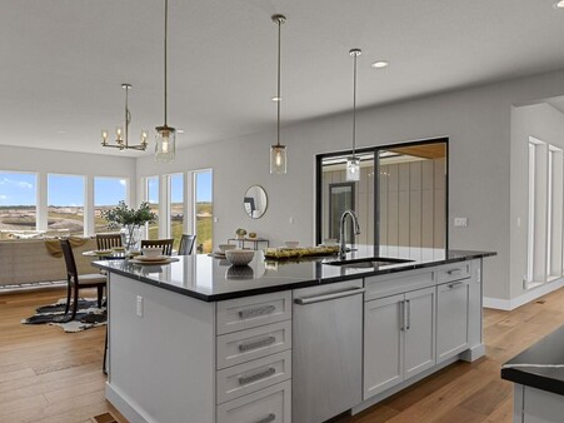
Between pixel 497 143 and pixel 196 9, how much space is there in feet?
12.6

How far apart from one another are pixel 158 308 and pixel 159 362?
0.26m

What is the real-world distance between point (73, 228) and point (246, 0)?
9.34 m

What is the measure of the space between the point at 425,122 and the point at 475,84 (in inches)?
30.5

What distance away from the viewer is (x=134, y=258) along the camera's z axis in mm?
2699

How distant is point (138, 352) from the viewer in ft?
7.52

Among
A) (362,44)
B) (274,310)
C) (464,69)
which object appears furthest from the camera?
(464,69)

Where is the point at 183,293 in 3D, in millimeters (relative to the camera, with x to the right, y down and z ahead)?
(-423, 350, 1809)

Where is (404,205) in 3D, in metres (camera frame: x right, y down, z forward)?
(1.73, -0.08, 6.23)

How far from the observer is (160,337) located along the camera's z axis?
2.07m

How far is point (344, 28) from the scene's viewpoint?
12.0 feet

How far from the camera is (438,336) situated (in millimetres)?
3055

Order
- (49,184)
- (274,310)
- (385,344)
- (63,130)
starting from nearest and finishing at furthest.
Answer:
(274,310) < (385,344) < (63,130) < (49,184)

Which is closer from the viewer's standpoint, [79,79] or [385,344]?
[385,344]

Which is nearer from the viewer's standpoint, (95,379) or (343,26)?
(95,379)

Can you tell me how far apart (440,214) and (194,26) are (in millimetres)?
3951

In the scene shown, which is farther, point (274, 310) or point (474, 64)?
point (474, 64)

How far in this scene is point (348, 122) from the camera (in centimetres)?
683

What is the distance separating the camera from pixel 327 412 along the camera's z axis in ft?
7.36

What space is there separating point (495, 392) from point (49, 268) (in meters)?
5.96

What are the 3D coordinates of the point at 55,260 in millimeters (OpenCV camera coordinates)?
(-3425, 748, 6324)

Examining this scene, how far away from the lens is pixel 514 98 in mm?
5123

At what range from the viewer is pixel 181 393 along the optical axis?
1913mm
